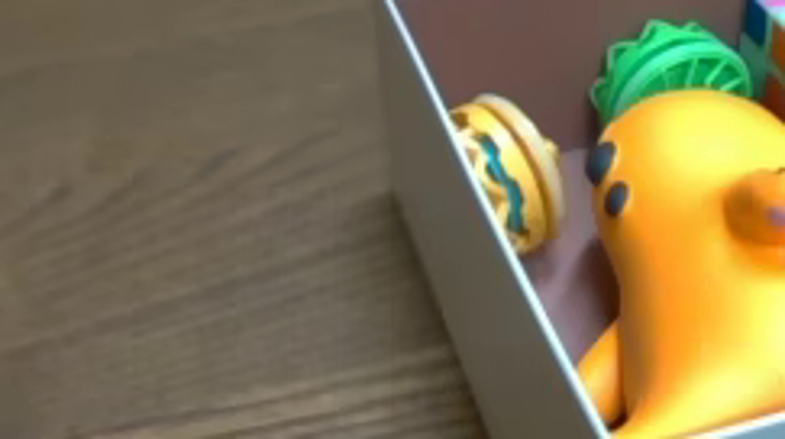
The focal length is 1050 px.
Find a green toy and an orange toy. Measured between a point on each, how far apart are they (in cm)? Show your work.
Green toy: pixel (676, 56), depth ≈ 34.1 cm
Orange toy: pixel (741, 337), depth ≈ 23.3 cm
Difference in the image plane ≈ 7.3 cm
Depth difference = 34.1 − 23.3 = 10.8 cm
Distance = √(difference in the image plane² + depth difference²) = √(7.3² + 10.8²) = 13.0 cm
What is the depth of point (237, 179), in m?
0.39
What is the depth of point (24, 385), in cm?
31.3
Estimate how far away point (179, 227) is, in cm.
36.5
